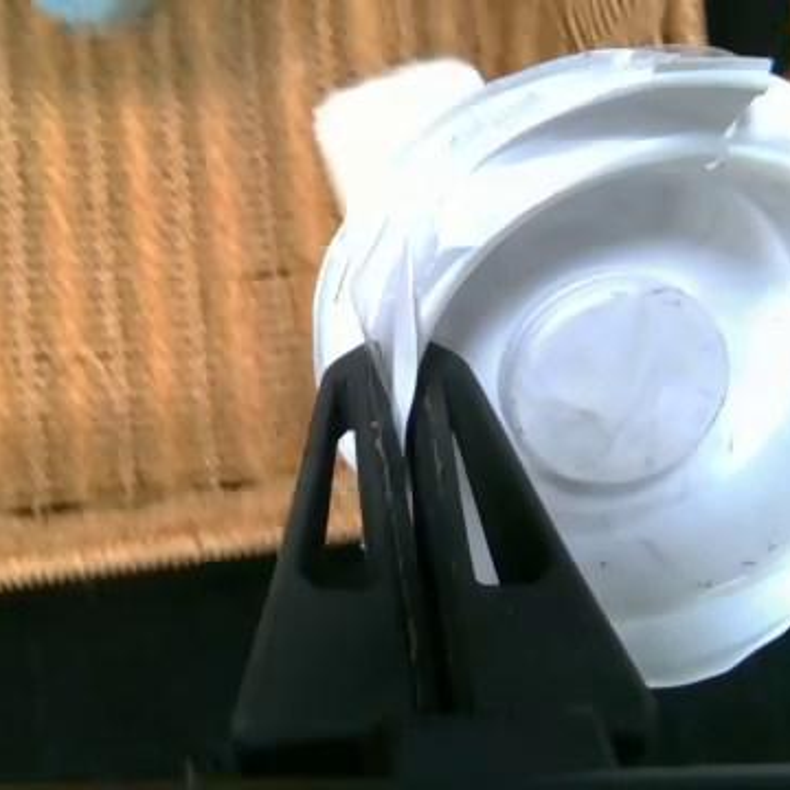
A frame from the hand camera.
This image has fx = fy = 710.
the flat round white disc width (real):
1.7 inches
